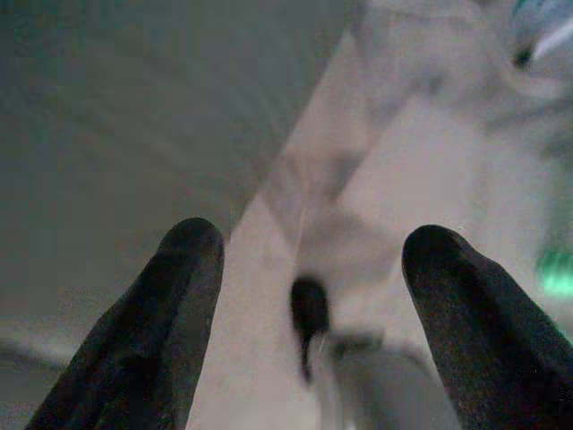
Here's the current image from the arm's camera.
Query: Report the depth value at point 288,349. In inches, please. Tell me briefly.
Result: The camera's distance to point 288,349 comes out to 24.2 inches.
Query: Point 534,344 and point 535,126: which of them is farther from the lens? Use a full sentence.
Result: Comparing point 535,126 and point 534,344, the more distant object is point 535,126.
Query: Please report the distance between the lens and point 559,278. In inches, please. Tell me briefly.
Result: Looking through the camera, point 559,278 is about 24.7 inches away.
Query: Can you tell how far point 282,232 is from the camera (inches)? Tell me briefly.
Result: Point 282,232 has a depth from the camera of 24.9 inches.
